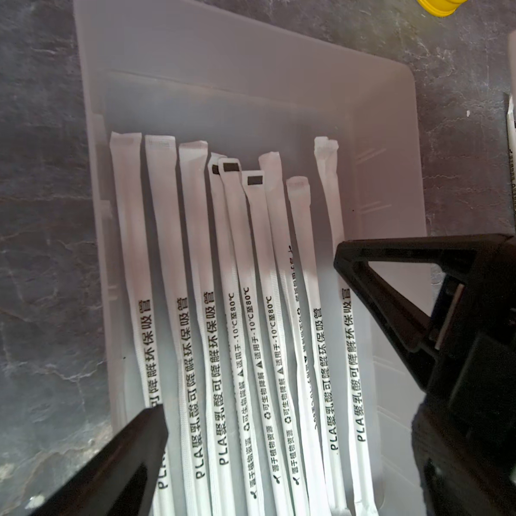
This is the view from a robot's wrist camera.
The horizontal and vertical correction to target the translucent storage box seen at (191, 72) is 5 cm left and 10 cm up.
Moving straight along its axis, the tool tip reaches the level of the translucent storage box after 13 cm.
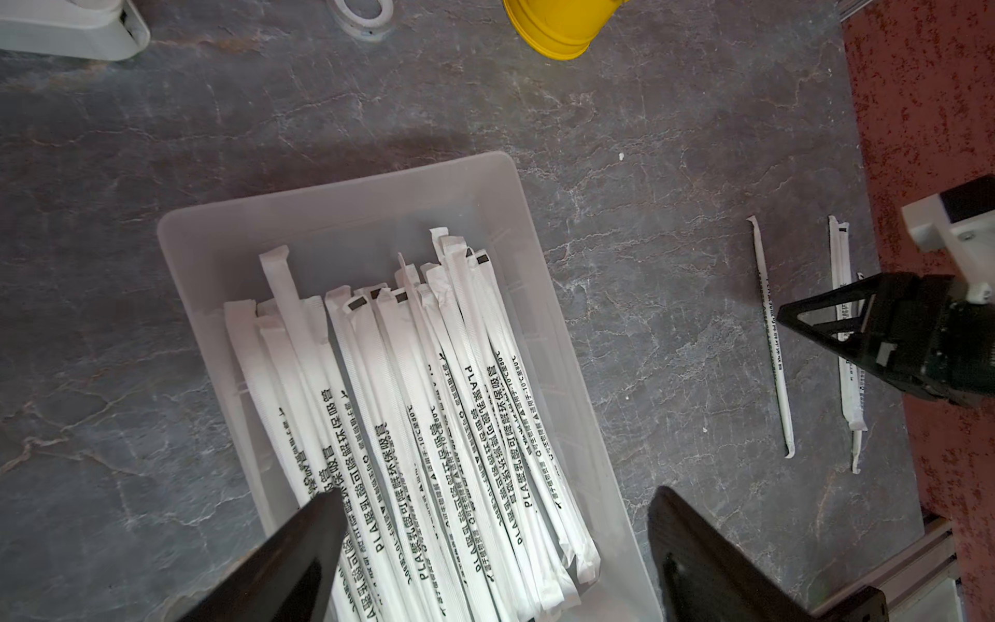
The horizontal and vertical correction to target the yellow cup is 5 cm right and 15 cm up.
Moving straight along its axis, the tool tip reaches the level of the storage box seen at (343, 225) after 16 cm.
